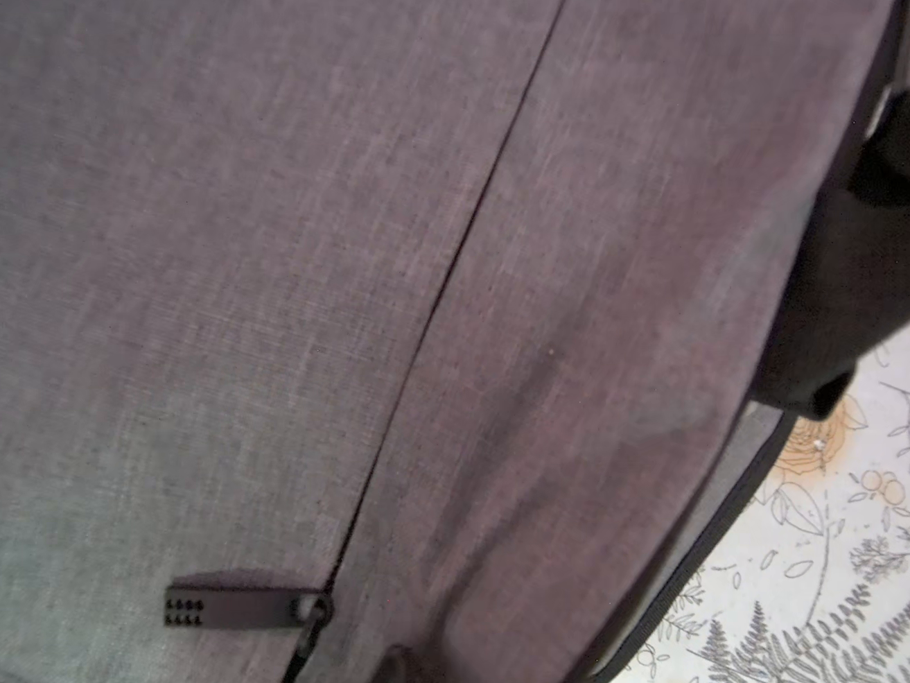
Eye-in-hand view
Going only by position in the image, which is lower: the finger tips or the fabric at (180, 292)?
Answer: the finger tips
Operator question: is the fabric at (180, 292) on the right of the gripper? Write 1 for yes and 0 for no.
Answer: 0
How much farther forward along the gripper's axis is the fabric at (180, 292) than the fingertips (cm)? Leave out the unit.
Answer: 3.7
